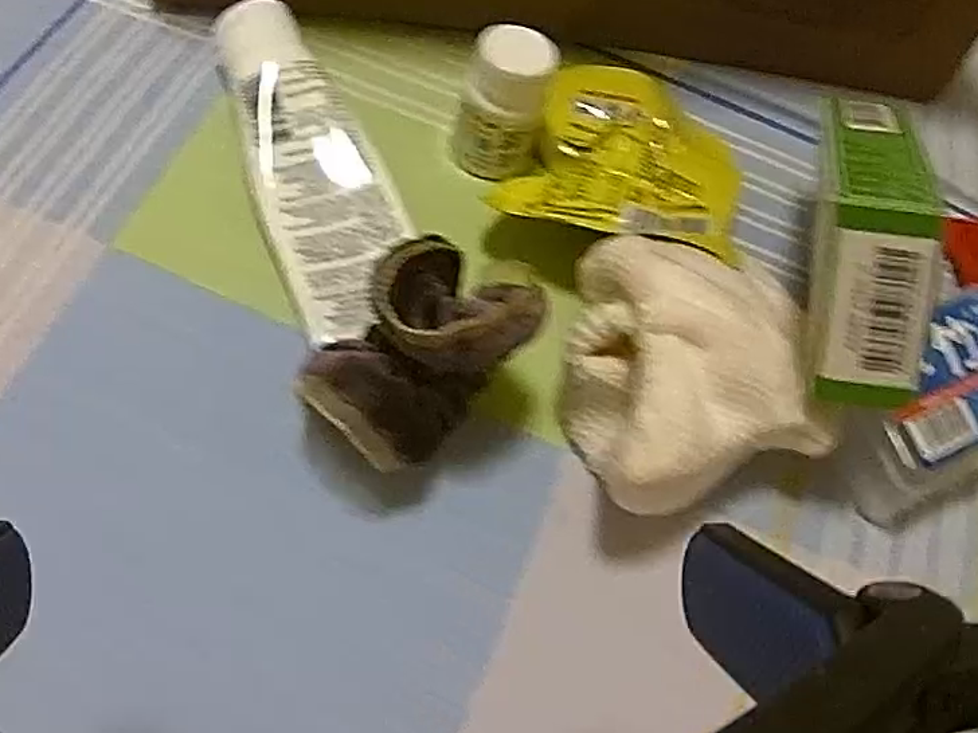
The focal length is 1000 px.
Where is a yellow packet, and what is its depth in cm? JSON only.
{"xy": [632, 156], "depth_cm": 31.5}
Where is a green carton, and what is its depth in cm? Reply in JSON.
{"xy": [873, 257], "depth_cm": 22.2}
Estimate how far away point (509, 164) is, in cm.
32.8
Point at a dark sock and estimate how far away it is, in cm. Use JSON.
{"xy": [417, 351], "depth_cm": 23.2}
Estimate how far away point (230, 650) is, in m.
0.234
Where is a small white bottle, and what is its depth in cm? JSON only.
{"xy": [504, 95], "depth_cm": 30.5}
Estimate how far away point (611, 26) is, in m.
0.365
